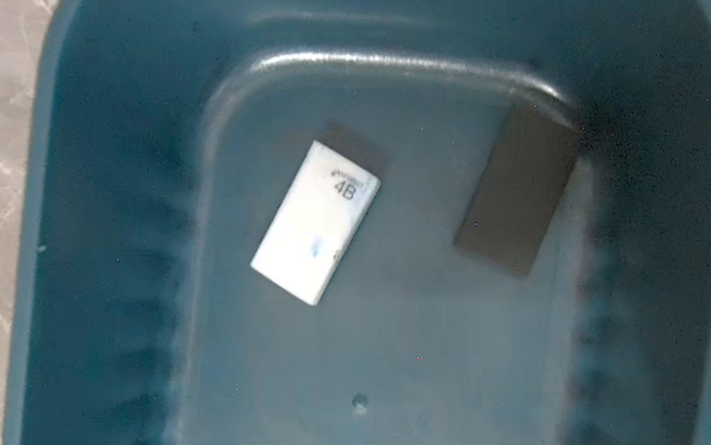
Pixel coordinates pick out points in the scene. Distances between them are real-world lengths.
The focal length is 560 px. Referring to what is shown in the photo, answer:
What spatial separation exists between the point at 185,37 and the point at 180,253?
64 mm

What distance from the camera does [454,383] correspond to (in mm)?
179

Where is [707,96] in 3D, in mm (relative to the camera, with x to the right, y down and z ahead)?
(75, -24, 123)

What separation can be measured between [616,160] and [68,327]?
162 millimetres

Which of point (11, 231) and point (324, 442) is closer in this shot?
point (324, 442)

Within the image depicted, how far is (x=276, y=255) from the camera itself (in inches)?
7.16

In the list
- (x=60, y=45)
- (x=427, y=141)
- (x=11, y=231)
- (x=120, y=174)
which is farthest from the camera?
(x=11, y=231)

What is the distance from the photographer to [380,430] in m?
0.181

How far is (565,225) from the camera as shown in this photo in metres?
0.177

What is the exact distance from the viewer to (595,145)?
175 millimetres

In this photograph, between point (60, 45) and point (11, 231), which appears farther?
point (11, 231)

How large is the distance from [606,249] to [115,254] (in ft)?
0.483

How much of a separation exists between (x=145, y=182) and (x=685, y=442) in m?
0.161

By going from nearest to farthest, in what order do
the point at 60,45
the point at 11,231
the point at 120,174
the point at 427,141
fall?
1. the point at 60,45
2. the point at 120,174
3. the point at 427,141
4. the point at 11,231

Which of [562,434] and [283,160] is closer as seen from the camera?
[562,434]

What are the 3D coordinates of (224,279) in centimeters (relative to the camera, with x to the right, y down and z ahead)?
(-4.6, 1.9, 19.4)

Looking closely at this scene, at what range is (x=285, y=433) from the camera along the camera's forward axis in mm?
186

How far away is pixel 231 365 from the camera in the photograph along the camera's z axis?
0.626 feet

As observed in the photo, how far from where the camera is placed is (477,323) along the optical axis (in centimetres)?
18.0

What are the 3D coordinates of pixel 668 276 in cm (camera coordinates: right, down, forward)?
(7.4, 1.2, 13.1)

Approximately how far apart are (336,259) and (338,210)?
14 mm

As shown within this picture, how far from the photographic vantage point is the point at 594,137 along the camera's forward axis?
0.573 ft

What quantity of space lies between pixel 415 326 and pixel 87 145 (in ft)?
0.357
